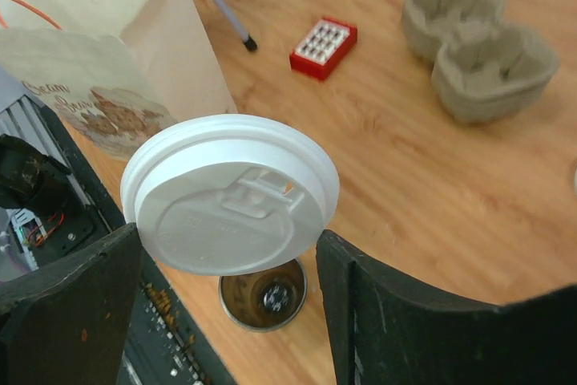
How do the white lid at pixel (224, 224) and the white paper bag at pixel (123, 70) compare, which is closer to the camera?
The white lid is closest.

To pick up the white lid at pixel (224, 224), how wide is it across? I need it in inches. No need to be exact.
Probably around 3 in.

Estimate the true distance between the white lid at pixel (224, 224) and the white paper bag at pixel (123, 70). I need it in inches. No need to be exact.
roughly 10 in

